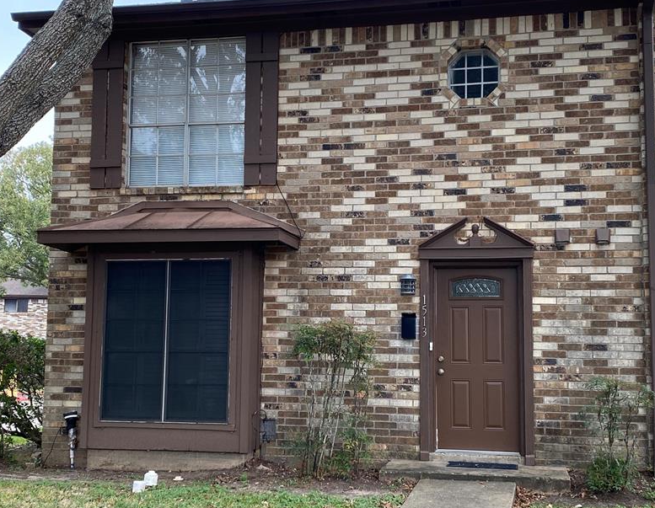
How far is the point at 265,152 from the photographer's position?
7706 mm

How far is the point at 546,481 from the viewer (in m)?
6.33

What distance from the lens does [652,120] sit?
6887 mm

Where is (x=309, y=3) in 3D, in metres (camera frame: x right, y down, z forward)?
(-0.18, -2.58, 7.44)

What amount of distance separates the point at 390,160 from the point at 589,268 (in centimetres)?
227

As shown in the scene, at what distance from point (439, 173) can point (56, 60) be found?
3.95 metres

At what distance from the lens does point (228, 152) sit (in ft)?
26.0

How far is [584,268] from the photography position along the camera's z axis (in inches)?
276

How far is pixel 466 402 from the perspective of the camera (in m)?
7.24

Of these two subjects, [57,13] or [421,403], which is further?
[421,403]

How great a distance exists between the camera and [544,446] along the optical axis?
22.7ft

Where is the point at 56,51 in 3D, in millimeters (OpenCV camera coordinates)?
(-1770, -1323, 4756)

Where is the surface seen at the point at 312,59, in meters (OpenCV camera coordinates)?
(-0.16, -2.09, 7.77)

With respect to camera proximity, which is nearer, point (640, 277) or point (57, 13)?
point (57, 13)

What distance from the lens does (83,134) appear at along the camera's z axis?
804cm

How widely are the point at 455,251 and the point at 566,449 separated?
221 centimetres

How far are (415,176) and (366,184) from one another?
51cm

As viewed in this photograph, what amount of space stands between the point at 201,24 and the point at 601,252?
4.83 metres

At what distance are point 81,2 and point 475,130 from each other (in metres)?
4.05

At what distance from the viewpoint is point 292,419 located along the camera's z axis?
7.37m
